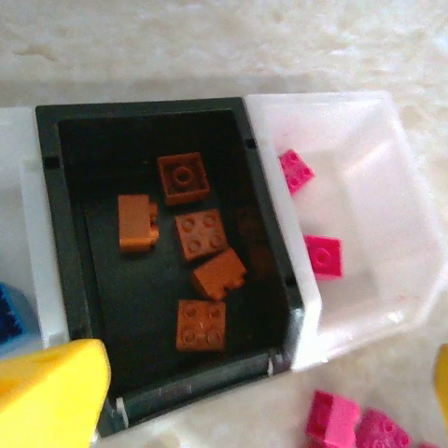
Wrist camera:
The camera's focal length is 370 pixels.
Operator: If air were blown at the orange lego at (137, 212) from the photo's middle outward, which way would the orange lego at (137, 212) be pushed, left or right?
Robot: Left.
Operator: To keep a tool well away from the orange brick at (222, 273), on which side of the orange lego at (137, 212) should it wait, left or right in the image?
Robot: Left.
